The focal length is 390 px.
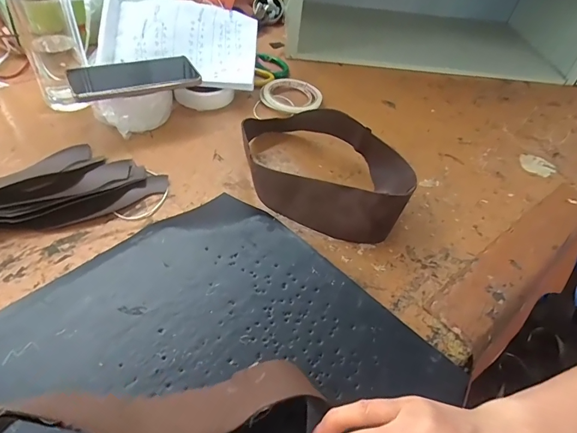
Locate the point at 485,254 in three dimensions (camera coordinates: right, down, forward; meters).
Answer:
(0.226, 0.043, 0.444)

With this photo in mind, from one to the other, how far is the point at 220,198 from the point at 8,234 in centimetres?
21.9

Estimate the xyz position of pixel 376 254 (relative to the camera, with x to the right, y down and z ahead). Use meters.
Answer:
(0.098, 0.042, 0.433)

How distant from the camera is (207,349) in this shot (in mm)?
320

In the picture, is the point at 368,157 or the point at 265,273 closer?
the point at 265,273

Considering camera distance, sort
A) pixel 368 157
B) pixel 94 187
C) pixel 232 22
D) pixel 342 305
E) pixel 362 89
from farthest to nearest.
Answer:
pixel 362 89
pixel 232 22
pixel 368 157
pixel 94 187
pixel 342 305

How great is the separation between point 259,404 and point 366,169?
349 millimetres

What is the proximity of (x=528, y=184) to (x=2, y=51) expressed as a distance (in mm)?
867

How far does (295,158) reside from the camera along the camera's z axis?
0.538 m

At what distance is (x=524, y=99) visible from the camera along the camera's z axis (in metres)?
0.729

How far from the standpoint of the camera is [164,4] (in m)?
0.599

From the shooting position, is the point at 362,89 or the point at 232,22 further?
the point at 362,89

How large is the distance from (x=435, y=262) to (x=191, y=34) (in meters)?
0.486

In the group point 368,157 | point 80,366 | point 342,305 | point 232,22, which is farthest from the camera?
point 232,22

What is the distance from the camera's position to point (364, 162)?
1.706 feet

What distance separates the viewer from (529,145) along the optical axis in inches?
24.52

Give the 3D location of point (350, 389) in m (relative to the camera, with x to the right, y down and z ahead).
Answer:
(0.050, 0.138, 0.310)

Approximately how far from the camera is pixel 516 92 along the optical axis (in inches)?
29.16

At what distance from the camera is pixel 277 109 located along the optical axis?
59.0 cm

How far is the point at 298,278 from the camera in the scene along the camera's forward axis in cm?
37.6

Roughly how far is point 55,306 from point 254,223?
0.196 metres

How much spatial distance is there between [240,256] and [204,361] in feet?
0.355
